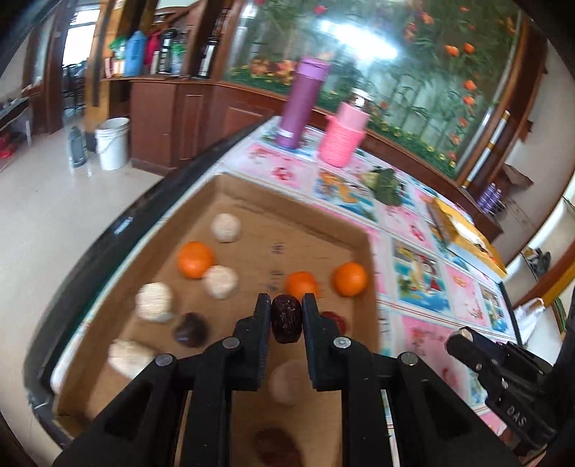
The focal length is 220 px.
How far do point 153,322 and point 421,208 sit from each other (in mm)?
605

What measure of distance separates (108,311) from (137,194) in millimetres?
1449

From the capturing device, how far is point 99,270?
0.154 m

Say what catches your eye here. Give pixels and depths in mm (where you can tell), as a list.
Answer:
- dark brown round fruit (191, 329): 137 mm
- colourful fruit-print tablecloth (417, 284): 286 mm
- pink knitted sleeve (343, 138): 424 mm
- yellow-rimmed box (464, 234)
- red fruit (338, 320)
- shallow brown cardboard tray (288, 223): 278 mm

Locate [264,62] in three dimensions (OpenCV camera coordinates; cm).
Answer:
(-13.3, -108.2, 100.2)

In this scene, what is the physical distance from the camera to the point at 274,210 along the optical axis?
0.273m

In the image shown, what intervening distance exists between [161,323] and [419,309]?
0.302m

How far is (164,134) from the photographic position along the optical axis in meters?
1.178

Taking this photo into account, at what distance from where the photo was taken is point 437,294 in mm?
285

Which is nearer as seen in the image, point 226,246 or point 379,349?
point 379,349

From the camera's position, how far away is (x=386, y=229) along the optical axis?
0.358m

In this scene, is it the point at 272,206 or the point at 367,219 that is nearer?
the point at 272,206

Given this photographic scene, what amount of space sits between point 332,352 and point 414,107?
1.533 m

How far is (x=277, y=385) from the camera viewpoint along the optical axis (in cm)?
12.4

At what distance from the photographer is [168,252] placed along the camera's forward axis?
7.44 inches

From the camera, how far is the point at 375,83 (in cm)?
99.9

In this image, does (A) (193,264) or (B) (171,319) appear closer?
(B) (171,319)

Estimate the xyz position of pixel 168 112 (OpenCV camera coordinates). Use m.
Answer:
(-0.739, -0.811, 1.069)
